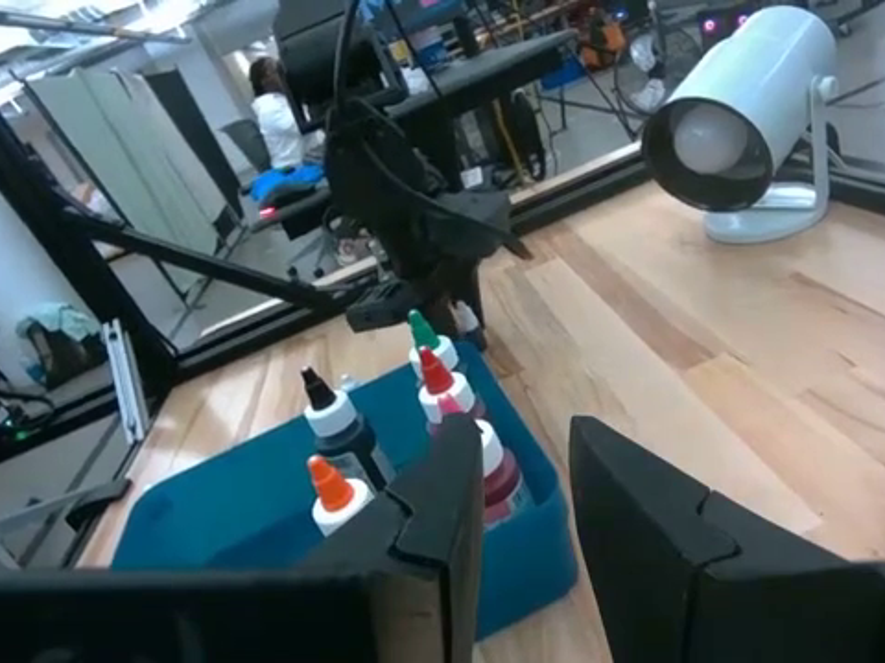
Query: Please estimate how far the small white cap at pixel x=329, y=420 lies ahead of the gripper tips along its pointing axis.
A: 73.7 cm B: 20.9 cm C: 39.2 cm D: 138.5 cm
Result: B
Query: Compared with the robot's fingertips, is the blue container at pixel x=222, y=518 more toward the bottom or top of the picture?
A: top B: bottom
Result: B
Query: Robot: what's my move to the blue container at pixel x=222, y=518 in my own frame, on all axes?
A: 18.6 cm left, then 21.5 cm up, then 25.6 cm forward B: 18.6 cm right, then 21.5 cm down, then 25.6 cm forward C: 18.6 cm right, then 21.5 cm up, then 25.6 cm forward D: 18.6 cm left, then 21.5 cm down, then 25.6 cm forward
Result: D
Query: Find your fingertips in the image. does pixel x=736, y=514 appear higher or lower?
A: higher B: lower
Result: B
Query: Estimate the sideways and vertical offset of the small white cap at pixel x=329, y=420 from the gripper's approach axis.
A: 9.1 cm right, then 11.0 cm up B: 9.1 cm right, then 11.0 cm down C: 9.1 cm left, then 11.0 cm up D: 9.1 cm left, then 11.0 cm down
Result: D
